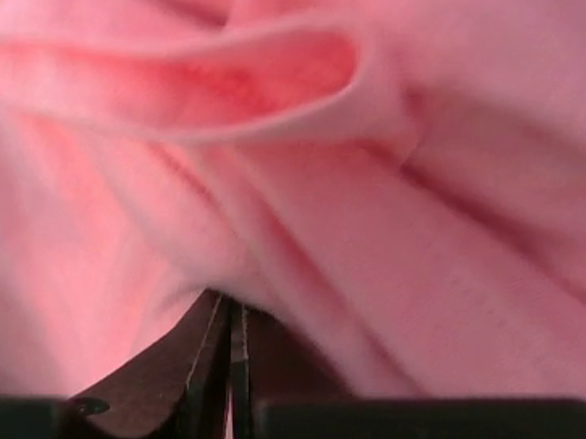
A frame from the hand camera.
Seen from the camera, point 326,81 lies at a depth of 12 centimetres.
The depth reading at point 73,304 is 18 centimetres.
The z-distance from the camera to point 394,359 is 12 centimetres.
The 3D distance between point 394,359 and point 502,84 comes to 5 centimetres.
